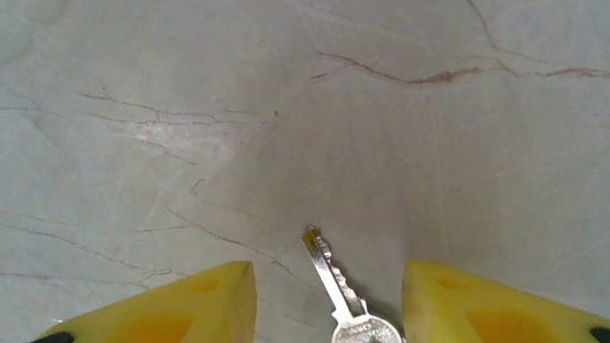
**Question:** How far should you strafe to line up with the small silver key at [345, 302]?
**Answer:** 0.4 centimetres to the right

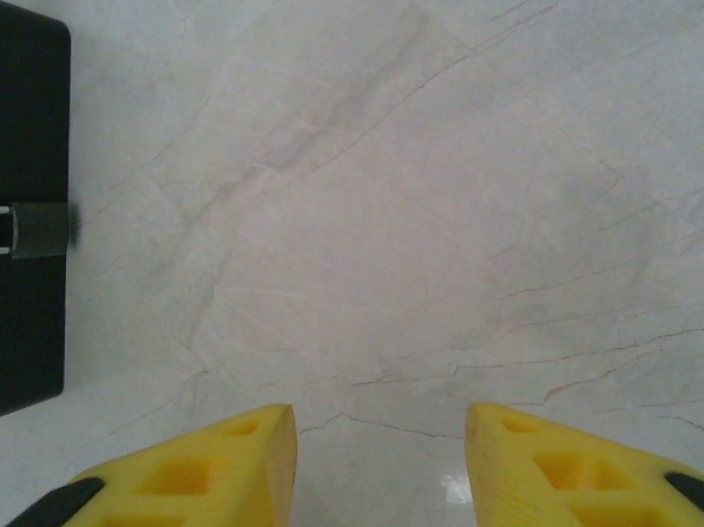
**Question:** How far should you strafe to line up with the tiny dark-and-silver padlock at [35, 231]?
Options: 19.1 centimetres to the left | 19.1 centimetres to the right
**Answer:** 19.1 centimetres to the left

